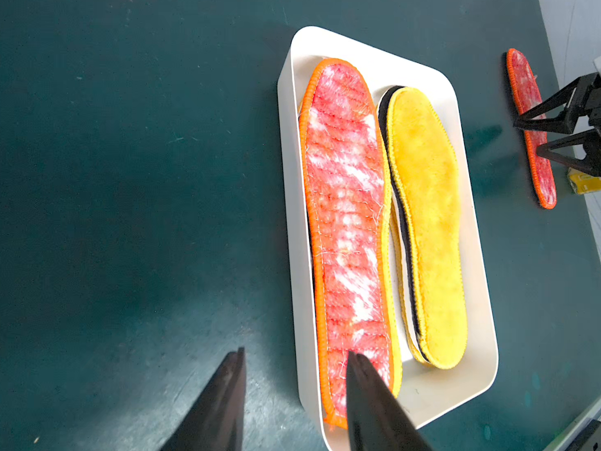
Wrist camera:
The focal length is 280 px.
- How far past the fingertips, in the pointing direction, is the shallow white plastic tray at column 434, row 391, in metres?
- 0.075 m
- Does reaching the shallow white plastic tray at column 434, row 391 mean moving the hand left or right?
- Right
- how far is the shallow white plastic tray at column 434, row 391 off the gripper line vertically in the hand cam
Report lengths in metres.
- 0.131 m down
